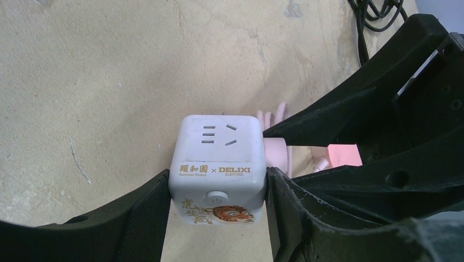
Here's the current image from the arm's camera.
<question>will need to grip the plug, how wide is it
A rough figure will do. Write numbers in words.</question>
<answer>five centimetres</answer>
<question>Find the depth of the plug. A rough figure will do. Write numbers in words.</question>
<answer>thirteen centimetres</answer>
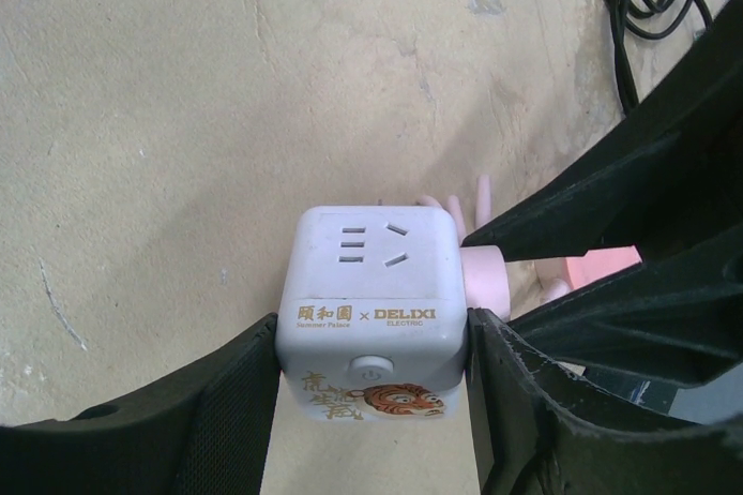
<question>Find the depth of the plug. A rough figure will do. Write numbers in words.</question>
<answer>thirteen centimetres</answer>
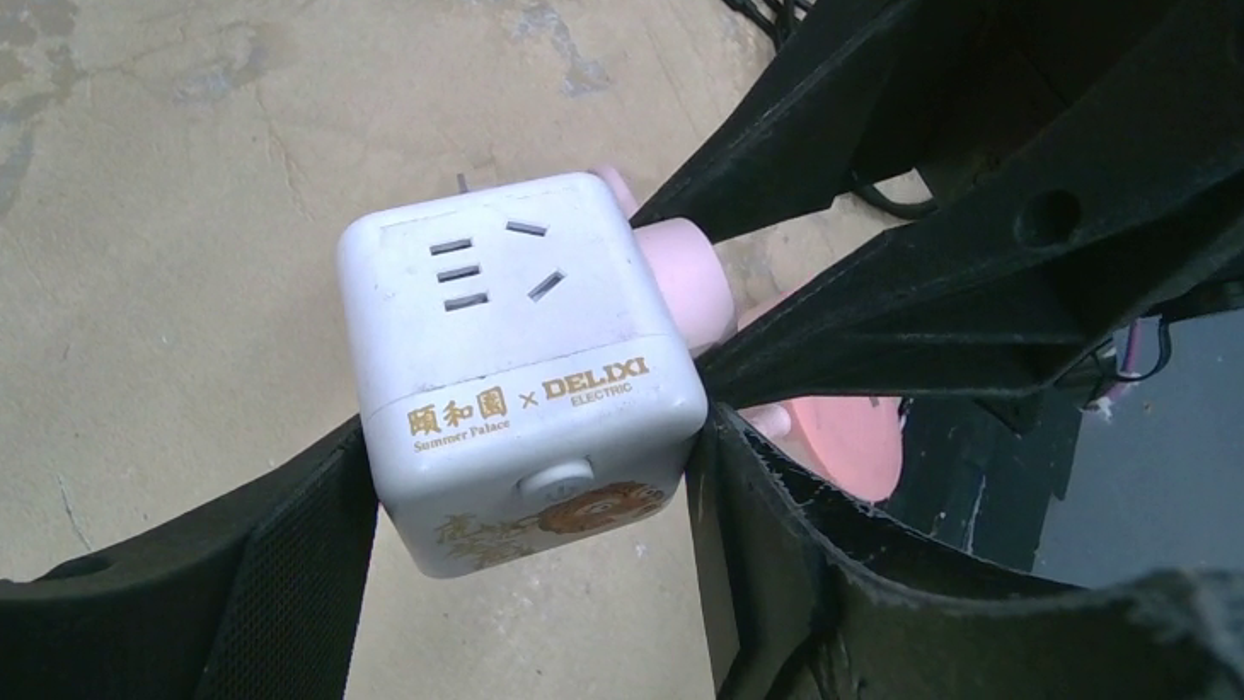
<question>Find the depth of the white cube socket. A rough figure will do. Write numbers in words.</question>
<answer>twelve centimetres</answer>
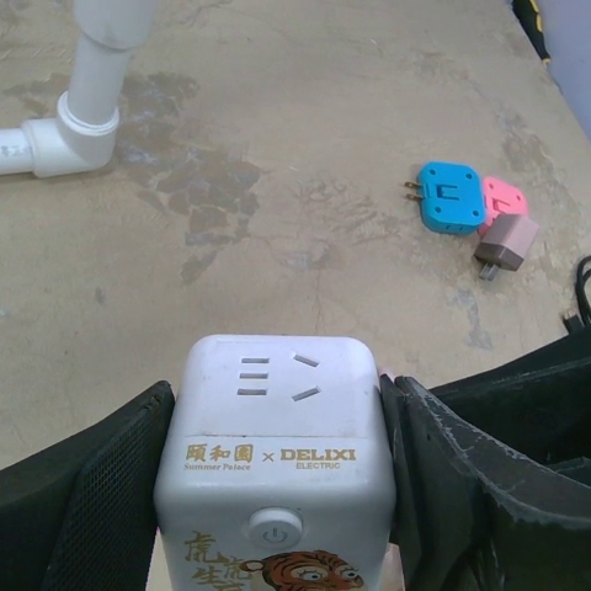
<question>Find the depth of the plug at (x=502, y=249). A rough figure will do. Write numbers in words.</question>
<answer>forty-five centimetres</answer>
